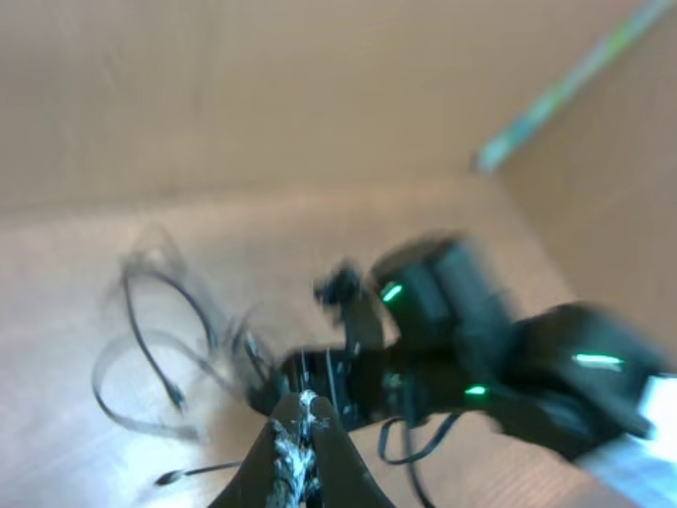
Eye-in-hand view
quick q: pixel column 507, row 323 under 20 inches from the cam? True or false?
true
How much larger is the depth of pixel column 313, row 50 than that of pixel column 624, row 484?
about 11.2 inches
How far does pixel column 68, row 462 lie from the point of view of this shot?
about 17.8 inches
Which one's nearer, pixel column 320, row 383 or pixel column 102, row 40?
pixel column 320, row 383
